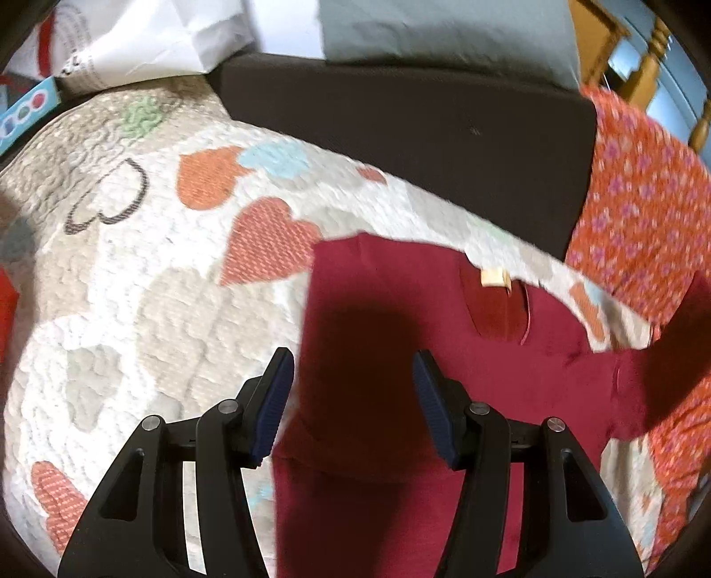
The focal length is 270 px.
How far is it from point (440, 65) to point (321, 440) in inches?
16.04

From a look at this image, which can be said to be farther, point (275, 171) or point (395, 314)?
point (275, 171)

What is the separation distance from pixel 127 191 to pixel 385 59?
0.35 m

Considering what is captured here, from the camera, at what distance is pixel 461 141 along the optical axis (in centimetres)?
30.1

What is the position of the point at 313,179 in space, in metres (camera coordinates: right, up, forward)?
(-0.043, 0.125, 0.285)

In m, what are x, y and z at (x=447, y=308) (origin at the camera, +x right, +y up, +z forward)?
(0.084, -0.015, 0.232)

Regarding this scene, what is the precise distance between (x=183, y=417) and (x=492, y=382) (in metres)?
0.24

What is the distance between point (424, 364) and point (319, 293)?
0.361ft

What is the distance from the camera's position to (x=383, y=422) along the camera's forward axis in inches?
6.51

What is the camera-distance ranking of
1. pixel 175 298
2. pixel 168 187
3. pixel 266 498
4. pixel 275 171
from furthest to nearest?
pixel 275 171, pixel 168 187, pixel 175 298, pixel 266 498

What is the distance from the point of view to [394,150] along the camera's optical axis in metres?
0.34

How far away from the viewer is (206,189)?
23.8 cm

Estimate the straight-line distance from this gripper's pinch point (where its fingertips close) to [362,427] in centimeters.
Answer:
6.0

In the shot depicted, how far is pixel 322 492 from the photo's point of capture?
13.9 centimetres

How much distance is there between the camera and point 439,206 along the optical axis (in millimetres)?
334

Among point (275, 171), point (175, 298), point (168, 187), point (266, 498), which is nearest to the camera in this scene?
point (266, 498)

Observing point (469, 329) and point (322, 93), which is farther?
point (322, 93)

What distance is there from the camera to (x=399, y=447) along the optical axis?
0.16 m

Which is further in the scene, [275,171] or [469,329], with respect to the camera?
[275,171]

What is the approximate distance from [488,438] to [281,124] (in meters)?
0.43

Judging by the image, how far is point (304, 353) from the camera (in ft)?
0.56

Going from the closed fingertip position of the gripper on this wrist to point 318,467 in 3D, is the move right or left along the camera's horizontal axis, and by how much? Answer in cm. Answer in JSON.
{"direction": "left", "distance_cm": 2.0}

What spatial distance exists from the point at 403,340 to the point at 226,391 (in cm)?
13.3

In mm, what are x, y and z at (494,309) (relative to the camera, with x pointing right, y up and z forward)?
(144, -18, 250)

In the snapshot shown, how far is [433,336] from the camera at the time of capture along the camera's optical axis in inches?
8.37

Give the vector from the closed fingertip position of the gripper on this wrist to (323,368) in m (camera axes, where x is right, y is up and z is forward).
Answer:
(-0.018, -0.014, 0.039)

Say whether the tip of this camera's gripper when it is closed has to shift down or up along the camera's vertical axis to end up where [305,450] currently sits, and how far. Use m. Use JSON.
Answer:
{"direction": "down", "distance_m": 0.061}
